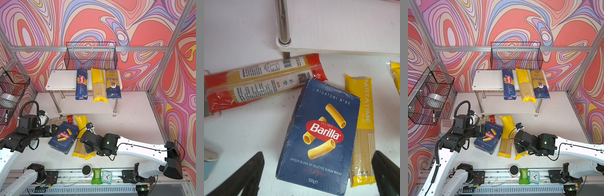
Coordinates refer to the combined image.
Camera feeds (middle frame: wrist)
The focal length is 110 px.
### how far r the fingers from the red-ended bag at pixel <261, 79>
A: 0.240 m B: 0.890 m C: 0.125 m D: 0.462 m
A

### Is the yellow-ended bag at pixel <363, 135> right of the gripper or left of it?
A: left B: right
B

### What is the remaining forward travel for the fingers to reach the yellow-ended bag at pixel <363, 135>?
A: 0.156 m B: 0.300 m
A

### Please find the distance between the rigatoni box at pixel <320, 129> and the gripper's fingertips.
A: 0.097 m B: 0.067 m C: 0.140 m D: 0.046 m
C

